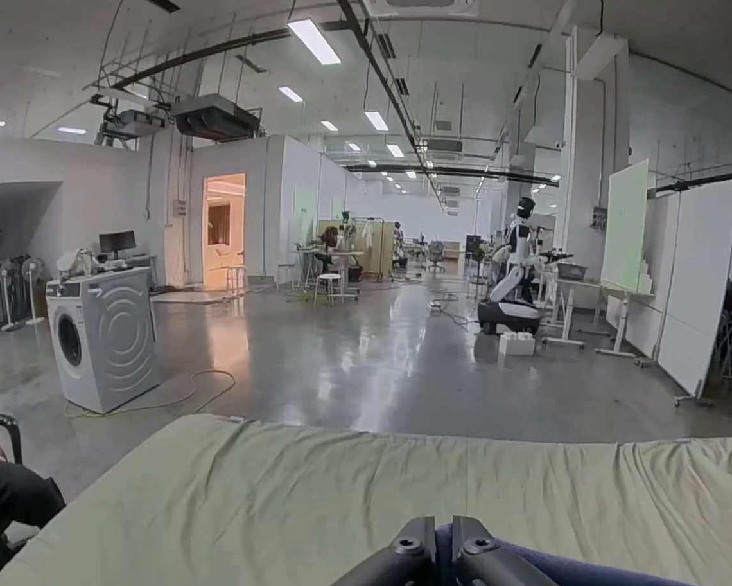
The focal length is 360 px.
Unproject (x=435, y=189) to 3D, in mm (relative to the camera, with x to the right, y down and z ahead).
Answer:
(1285, -2041, 6950)

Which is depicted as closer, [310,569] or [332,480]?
[310,569]

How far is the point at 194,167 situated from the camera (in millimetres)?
6926

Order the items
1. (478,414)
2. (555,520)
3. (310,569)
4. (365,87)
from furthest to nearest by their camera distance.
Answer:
(365,87)
(478,414)
(555,520)
(310,569)

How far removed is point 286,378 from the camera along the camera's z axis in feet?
8.75

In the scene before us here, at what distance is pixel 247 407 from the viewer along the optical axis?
2.18 m

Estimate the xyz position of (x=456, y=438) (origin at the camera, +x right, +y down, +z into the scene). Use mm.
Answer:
(239, 393, 914)

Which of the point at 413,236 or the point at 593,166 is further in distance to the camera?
the point at 413,236

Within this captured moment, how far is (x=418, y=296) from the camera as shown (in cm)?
594.1

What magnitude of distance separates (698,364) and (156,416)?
384.5 cm

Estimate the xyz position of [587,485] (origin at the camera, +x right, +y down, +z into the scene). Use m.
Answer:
(0.509, 0.440, 0.656)

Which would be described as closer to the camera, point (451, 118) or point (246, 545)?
point (246, 545)

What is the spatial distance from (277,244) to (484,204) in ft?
12.81

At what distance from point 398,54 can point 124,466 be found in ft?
23.93

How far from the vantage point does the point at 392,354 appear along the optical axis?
323.8 cm

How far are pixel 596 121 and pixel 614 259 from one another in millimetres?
2888

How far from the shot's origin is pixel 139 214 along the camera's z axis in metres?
6.38

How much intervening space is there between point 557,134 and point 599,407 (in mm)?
5801

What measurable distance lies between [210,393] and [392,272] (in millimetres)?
5004

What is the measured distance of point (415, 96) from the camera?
7037mm

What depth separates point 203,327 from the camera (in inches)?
166.35

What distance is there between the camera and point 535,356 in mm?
3161

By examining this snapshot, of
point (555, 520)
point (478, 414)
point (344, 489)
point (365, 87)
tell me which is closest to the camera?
point (555, 520)
